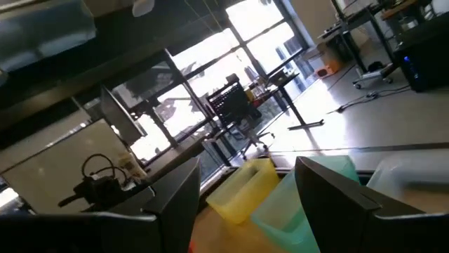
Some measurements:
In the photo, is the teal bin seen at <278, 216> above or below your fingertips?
below
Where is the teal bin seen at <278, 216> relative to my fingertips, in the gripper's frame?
8.7 centimeters right; 27.2 centimeters down; 26.8 centimeters forward
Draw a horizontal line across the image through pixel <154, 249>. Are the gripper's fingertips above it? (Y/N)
Y
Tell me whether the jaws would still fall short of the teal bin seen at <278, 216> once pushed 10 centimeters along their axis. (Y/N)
Y
